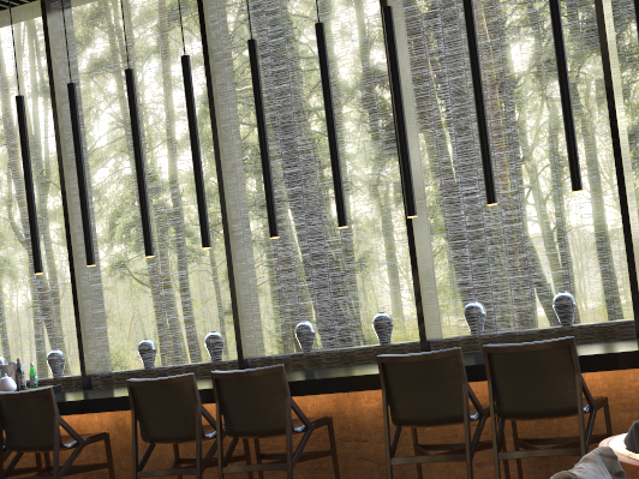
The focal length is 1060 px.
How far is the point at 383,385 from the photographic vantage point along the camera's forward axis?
5.49 m

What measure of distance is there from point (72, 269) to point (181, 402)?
3.14 meters

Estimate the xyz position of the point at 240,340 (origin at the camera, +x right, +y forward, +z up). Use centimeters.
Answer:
(-60, 813, -77)

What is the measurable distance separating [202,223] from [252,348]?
1.68 metres

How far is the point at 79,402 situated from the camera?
22.6 ft

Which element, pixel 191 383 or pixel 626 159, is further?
pixel 626 159

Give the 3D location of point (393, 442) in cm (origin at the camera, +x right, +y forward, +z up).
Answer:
(39, 553, -106)

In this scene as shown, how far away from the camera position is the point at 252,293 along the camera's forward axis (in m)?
8.16

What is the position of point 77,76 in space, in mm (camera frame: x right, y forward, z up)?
(-1997, 8907, 1346)

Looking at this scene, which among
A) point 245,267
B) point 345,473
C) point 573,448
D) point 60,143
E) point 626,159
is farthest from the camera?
point 60,143

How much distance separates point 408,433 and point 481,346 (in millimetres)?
1330

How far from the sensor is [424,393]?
17.7 ft

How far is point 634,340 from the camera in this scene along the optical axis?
6.21 m

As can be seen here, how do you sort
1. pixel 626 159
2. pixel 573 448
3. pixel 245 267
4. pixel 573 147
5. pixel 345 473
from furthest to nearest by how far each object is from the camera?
pixel 245 267 → pixel 626 159 → pixel 345 473 → pixel 573 147 → pixel 573 448

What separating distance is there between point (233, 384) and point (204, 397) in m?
0.67

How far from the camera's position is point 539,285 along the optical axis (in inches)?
797

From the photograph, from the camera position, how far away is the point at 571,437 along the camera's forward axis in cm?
543

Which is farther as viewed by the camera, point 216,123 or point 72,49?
point 72,49

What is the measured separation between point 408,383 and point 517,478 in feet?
3.43

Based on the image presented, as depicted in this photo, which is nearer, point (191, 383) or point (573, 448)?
point (573, 448)

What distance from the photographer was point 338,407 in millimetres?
6445

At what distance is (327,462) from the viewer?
6.47 meters

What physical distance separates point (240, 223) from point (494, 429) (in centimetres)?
352
